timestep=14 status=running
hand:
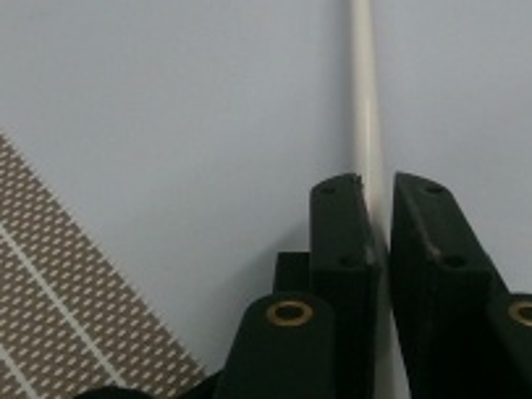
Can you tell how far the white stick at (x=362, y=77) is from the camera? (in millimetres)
147

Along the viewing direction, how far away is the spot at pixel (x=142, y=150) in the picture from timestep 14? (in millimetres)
138

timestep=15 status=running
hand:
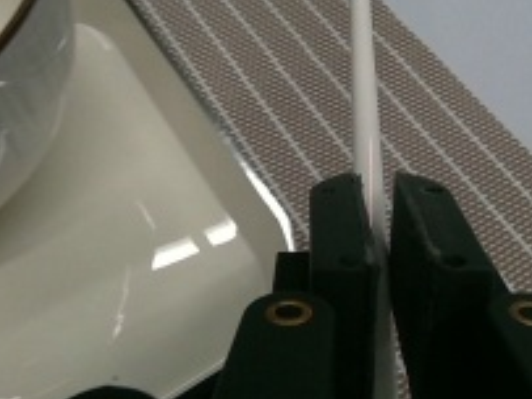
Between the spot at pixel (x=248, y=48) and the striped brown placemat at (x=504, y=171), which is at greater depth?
spot at pixel (x=248, y=48)

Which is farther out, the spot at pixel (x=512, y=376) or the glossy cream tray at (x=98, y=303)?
glossy cream tray at (x=98, y=303)

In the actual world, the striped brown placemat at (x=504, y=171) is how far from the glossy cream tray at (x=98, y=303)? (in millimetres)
123

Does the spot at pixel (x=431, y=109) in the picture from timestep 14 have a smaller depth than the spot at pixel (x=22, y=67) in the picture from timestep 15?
no

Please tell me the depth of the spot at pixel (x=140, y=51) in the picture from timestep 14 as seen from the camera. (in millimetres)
155

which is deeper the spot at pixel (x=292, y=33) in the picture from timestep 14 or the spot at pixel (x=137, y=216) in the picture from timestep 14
spot at pixel (x=292, y=33) in the picture from timestep 14

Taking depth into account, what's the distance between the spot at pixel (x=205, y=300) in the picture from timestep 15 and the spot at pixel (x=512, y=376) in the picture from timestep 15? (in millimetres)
99

